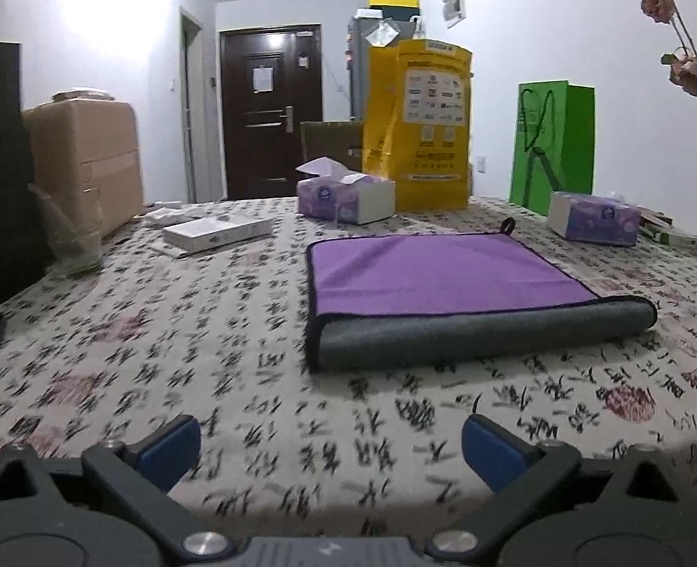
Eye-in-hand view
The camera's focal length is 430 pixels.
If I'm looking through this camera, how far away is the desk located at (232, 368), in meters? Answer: I'd say 0.277 m.
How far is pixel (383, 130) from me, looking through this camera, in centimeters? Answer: Roughly 75.5 cm from the viewpoint.
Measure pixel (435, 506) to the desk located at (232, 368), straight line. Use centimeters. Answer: About 16.4 cm.
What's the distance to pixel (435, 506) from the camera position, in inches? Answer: Its depth is about 6.7 in.
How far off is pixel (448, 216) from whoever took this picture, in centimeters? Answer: Roughly 72.7 cm from the viewpoint.
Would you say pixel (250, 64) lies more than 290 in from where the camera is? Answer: No.
